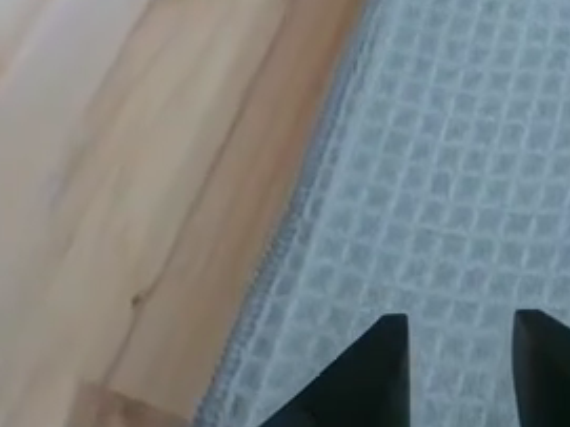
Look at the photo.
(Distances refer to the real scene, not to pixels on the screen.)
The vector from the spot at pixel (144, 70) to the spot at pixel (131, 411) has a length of 11.0 cm.
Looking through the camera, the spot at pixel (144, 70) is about 23.0 cm away.
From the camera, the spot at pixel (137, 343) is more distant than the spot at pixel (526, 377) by 9.3 cm.
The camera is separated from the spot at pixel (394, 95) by 19.0 cm.
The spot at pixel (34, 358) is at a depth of 19.4 cm.
